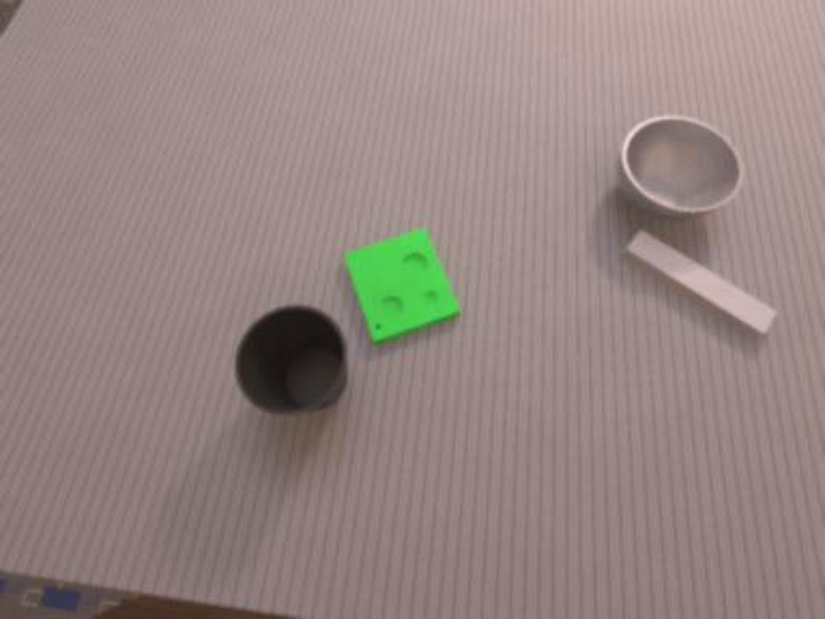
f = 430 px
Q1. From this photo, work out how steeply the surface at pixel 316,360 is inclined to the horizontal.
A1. 0 degrees

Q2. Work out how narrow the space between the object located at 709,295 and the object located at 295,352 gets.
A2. 27.9 cm

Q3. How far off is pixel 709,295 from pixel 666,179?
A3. 13.7 cm

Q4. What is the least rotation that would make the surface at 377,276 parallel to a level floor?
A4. 0 degrees

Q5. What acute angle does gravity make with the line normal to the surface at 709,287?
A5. 1 degree

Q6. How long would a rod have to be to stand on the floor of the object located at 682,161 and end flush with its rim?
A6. 5.0 cm

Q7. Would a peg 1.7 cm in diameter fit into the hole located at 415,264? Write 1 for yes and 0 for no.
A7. 1

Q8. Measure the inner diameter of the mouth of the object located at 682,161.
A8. 10.1 cm

